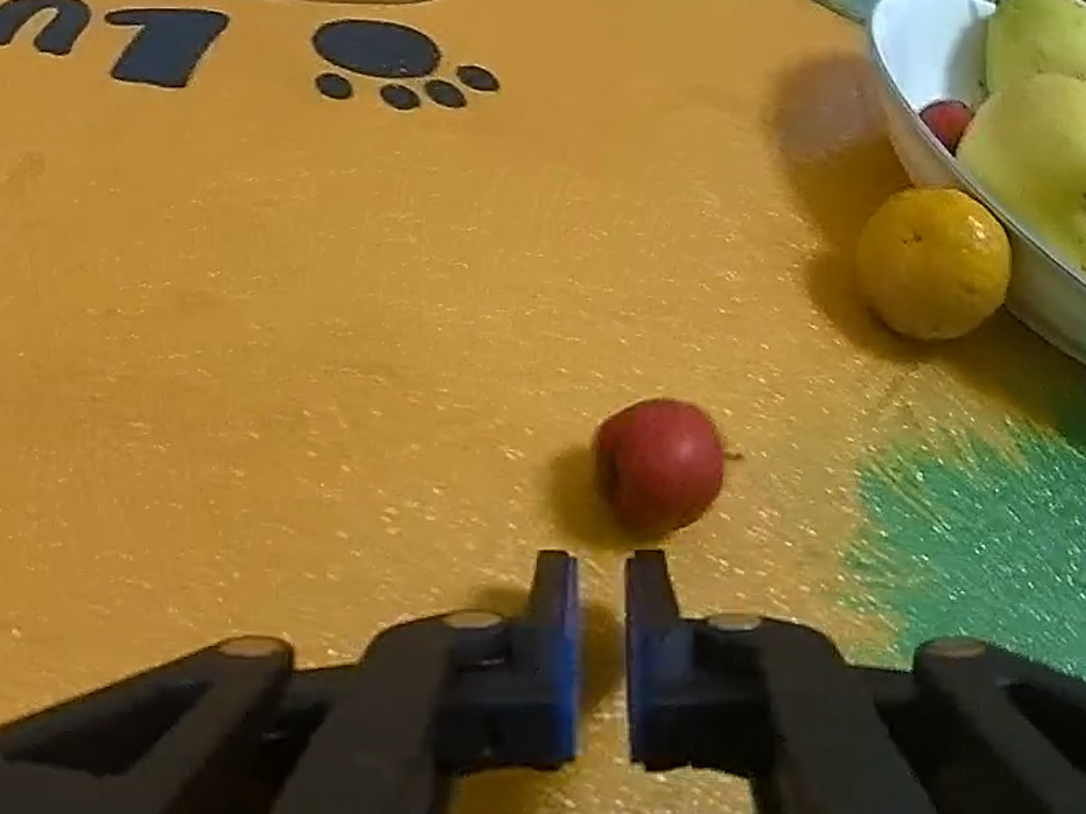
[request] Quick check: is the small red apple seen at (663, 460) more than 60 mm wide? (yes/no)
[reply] no
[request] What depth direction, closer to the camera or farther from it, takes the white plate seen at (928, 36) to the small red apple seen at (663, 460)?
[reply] closer
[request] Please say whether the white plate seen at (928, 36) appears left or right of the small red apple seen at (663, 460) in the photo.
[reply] right
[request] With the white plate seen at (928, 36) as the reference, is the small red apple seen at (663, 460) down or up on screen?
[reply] down
